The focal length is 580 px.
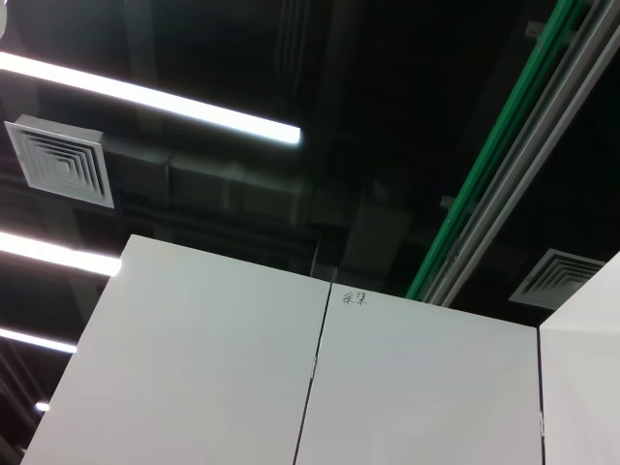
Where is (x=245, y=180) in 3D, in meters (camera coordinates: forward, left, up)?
(2.940, 0.356, 0.268)

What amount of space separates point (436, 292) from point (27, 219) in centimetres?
236.8

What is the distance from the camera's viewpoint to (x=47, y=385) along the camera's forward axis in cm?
482.3

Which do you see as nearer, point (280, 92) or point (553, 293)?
point (280, 92)

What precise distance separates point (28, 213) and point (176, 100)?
135.6cm

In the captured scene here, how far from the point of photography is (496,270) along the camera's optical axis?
10.522 ft

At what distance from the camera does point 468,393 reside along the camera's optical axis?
3.388 feet

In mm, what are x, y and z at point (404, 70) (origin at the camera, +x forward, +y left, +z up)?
(2387, -356, 664)

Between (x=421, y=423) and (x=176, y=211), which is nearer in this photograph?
(x=421, y=423)

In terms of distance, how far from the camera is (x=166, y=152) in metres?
2.874

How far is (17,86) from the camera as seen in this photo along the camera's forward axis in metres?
2.761

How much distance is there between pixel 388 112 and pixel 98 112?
4.492ft

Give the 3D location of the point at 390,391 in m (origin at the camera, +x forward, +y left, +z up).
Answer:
(1.011, -0.128, -0.272)

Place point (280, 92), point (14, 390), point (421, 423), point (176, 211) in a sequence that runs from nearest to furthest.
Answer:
point (421, 423), point (280, 92), point (176, 211), point (14, 390)

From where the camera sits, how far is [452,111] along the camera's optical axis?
2486mm

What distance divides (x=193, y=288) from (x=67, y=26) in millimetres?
1982

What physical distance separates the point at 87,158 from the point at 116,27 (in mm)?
694

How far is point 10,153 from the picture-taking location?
303.5 centimetres

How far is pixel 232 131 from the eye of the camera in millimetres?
2732

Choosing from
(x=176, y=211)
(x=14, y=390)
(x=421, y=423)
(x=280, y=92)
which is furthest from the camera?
(x=14, y=390)

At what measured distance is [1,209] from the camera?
3403 millimetres

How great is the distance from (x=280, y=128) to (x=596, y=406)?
78.87 inches

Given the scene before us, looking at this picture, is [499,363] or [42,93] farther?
[42,93]
